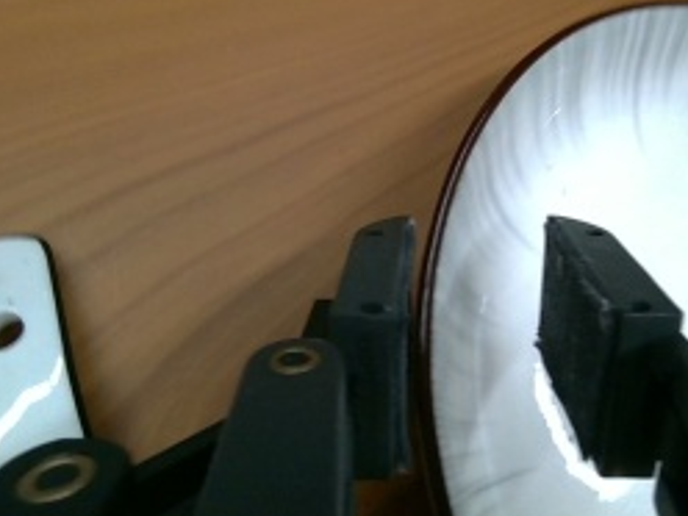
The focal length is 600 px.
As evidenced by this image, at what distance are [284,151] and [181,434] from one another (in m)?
0.062

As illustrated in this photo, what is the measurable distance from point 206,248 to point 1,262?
3.3 centimetres

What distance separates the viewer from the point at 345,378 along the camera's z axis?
7.2cm

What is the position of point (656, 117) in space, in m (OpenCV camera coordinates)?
(0.078, -0.035, 0.141)

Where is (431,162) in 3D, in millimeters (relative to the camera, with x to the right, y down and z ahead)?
(21, -23, 141)

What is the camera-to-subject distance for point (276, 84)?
14.1 centimetres

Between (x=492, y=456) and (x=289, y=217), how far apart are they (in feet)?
0.208

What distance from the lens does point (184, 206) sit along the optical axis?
127 millimetres

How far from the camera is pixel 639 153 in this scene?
0.460ft

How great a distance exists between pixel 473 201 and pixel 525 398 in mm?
37

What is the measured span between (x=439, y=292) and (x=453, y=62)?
79 millimetres

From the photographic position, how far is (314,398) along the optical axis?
0.068 m

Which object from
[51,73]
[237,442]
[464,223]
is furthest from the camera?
[51,73]

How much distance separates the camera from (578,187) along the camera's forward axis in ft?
0.422

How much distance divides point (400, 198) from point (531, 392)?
53 millimetres

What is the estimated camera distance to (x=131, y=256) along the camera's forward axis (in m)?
0.122

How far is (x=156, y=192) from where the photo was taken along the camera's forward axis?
127 millimetres

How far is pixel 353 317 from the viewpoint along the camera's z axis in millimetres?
77

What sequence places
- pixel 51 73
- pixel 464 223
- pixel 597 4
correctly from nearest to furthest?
pixel 464 223
pixel 51 73
pixel 597 4

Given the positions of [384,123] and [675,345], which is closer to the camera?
[675,345]

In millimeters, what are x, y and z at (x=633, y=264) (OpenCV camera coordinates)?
(42, 1, 82)

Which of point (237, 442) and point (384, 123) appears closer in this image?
point (237, 442)
